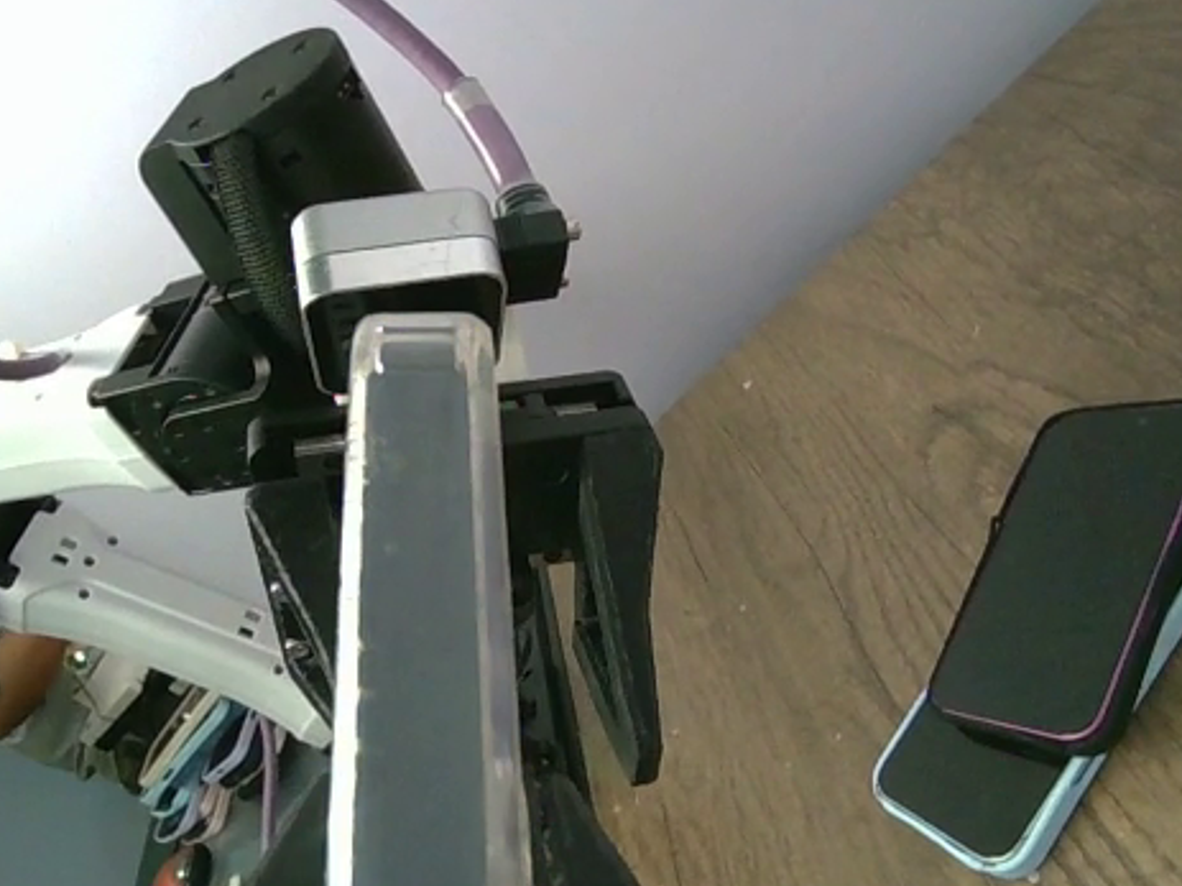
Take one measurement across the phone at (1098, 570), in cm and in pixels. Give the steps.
True span: about 7.7 cm
Endpoints: (993, 527), (1170, 600)
Apparent span = sqrt((1170 - 993)^2 + (600 - 527)^2) = 191 px
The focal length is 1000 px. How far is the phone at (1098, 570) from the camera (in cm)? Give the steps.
Depth = focal length * true span / apparent span = 1000 * 7.7 / 191 = 40.3 cm
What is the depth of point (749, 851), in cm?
47.0
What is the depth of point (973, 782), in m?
0.386
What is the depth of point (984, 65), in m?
0.701
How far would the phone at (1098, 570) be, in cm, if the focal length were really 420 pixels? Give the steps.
Depth = focal length * true span / apparent span = 420 * 7.7 / 191 = 16.9 cm
